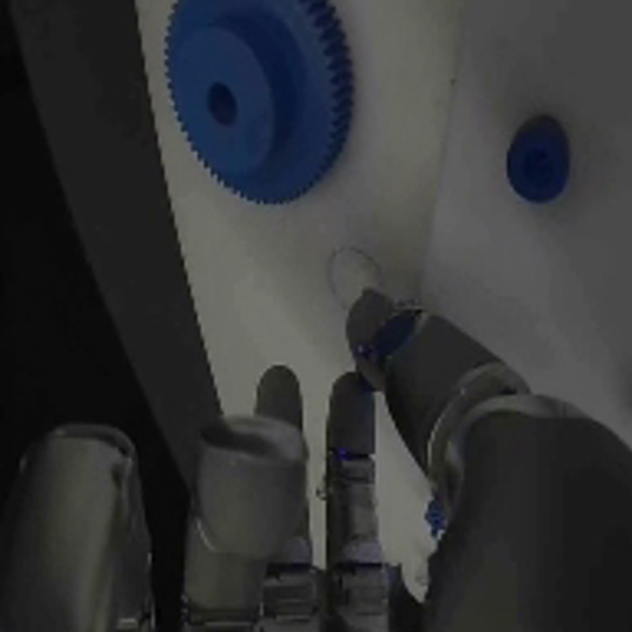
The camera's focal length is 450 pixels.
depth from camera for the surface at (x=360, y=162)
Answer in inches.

about 5.5 in

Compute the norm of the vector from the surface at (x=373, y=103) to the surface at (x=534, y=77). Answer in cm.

about 4.9 cm

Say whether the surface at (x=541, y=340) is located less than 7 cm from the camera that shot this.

no

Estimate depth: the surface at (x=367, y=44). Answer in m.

about 0.119 m

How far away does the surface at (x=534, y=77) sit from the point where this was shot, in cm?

about 8.9 cm

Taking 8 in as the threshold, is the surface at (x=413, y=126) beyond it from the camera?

no

